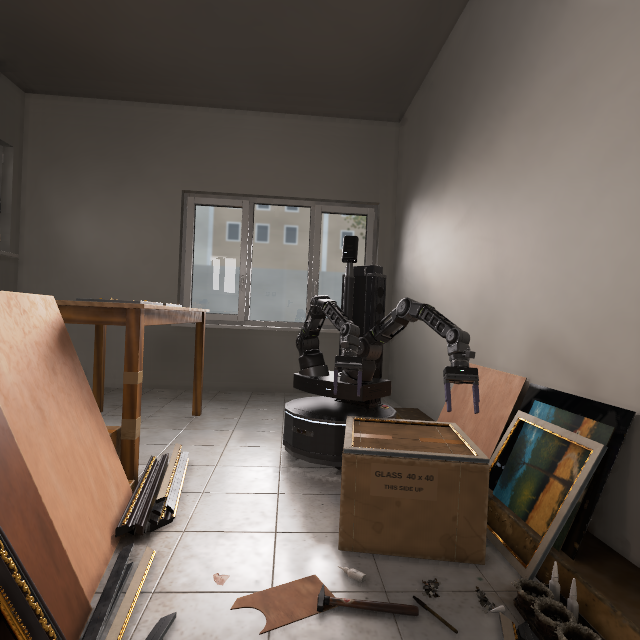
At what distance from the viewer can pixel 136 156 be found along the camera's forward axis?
3776 mm

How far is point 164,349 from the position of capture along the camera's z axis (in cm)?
380.9

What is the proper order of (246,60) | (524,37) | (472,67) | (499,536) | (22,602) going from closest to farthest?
(22,602) → (499,536) → (524,37) → (472,67) → (246,60)

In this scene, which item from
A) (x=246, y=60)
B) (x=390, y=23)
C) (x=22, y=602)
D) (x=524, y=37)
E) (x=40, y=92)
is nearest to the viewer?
(x=22, y=602)

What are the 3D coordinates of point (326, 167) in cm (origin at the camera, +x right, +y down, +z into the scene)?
(6.1, -143.0, 390.1)

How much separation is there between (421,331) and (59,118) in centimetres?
367.3

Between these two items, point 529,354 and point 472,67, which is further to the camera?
point 472,67

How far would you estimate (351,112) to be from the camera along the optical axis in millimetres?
3796

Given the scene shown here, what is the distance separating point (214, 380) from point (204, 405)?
64.5 cm

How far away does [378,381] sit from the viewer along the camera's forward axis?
81.95 inches

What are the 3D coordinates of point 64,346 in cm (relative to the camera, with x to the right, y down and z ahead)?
(-86.2, 8.9, 140.4)

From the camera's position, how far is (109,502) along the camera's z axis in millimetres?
1312

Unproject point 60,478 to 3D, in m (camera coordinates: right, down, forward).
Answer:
(-0.672, 0.411, 1.078)

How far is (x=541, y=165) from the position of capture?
163.4 cm

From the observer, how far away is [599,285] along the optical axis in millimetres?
1299

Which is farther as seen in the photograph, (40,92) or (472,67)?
(40,92)

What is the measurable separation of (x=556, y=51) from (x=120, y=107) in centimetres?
359.2

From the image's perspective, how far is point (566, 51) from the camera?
151.1 centimetres

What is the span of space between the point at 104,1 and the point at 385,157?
2.423 metres

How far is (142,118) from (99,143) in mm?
446

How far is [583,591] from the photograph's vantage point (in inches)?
40.66

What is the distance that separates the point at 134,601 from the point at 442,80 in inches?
125.71

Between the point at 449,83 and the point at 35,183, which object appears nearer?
the point at 449,83
